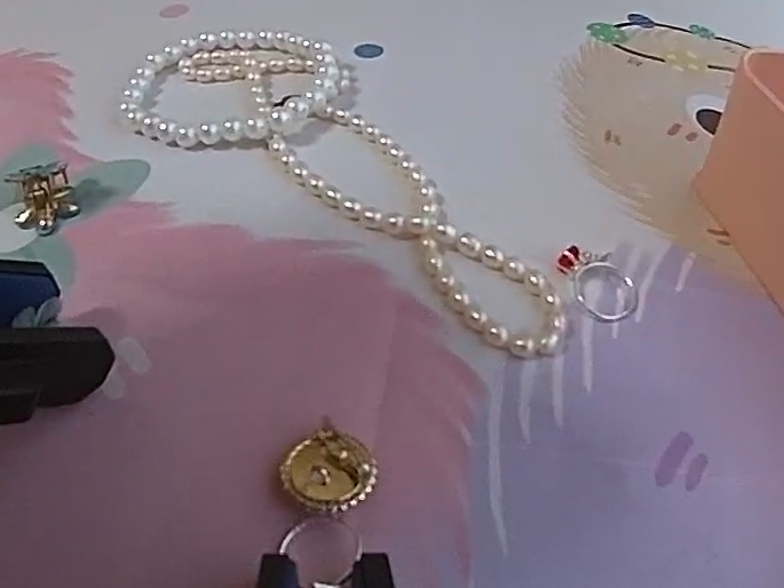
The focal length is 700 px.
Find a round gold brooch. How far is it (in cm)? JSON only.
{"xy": [330, 476], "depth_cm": 14.3}
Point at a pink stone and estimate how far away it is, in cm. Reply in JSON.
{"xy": [324, 578], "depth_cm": 13.4}
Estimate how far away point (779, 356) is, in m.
0.15
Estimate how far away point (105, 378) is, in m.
0.16
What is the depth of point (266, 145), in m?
0.20
